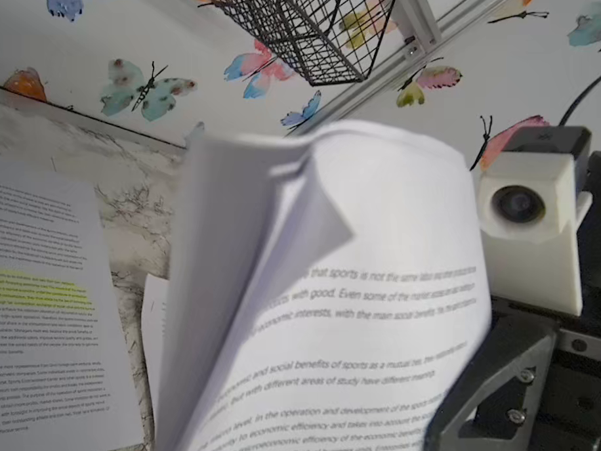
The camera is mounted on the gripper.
Operator: Give the depth of point (138,33) relative to the camera. Report lengths in centimetres.
Robot: 54.8 centimetres.
Operator: More than 30 centimetres between the camera and point (361,335)?
Robot: No.
Operator: Give me the depth of point (82,373). Report lengths in centimetres.
Robot: 39.2 centimetres.
Operator: Identify the one closer to the camera: point (110,249) or point (342,132).
Robot: Point (342,132).
Operator: Depth reading at point (594,18) in centimetres?
Robot: 78.2 centimetres.
